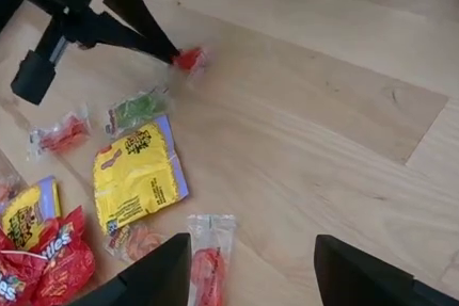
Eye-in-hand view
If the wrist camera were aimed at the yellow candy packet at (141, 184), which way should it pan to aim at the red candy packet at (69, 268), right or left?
left
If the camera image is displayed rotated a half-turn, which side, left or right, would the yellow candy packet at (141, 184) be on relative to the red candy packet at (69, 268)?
left
